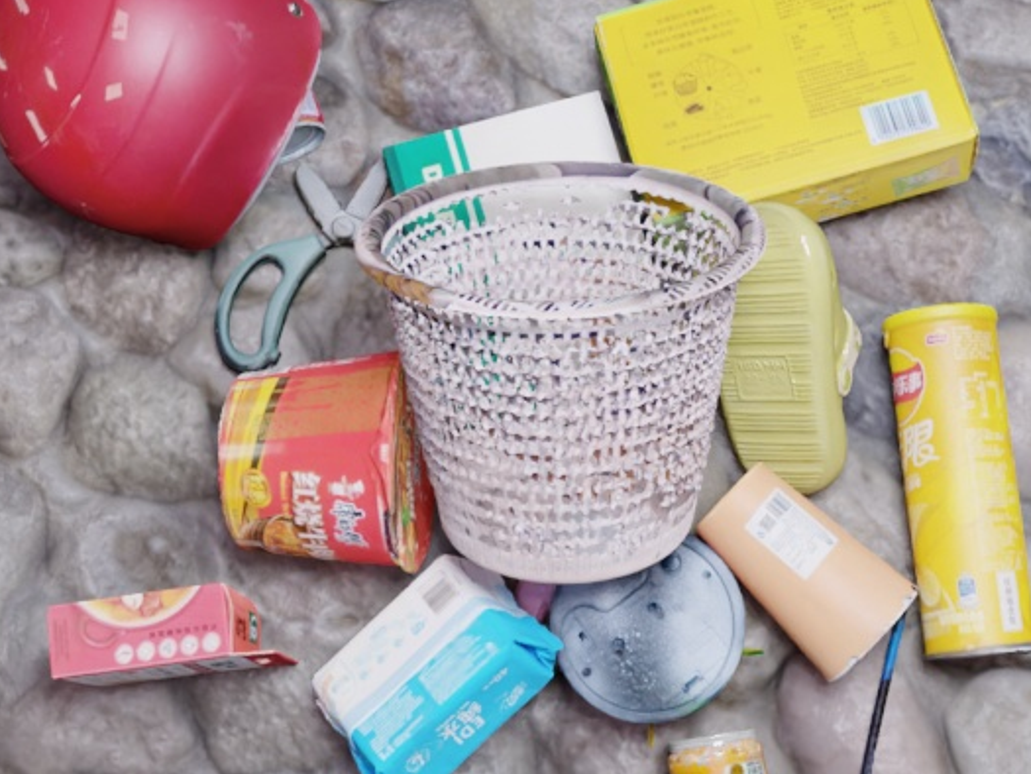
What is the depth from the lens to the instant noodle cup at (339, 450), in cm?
108.9
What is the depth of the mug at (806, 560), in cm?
109.3
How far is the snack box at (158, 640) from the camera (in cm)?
106.5
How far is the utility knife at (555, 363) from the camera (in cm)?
115.9
